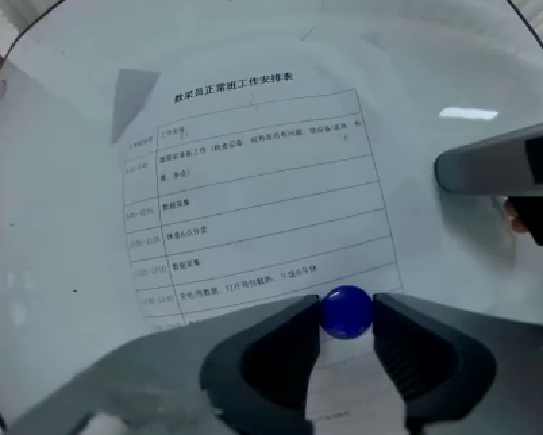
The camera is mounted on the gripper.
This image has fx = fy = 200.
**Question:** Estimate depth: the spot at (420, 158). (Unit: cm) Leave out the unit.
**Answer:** 9.7

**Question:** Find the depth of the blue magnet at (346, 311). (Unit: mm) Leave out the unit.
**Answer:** 97

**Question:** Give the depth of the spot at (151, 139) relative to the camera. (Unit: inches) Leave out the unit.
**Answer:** 4.8

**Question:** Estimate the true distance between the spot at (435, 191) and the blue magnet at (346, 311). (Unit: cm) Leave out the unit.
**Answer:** 8.9

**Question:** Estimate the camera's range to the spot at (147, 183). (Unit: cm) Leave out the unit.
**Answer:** 12.0

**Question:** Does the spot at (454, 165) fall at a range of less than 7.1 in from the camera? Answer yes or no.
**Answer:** yes

